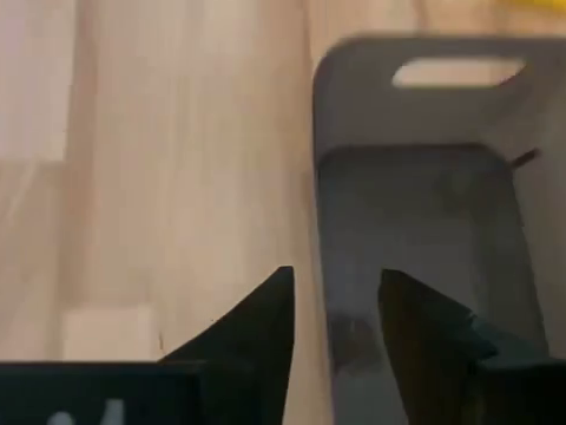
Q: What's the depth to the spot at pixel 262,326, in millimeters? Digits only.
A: 69
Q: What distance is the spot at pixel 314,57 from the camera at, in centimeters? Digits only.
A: 23.8
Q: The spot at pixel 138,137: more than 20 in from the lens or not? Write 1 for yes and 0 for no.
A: 0
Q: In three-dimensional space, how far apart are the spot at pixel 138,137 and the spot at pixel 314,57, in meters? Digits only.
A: 0.116
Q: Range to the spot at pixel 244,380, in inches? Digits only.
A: 2.0
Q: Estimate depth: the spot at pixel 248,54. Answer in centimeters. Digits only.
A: 23.5
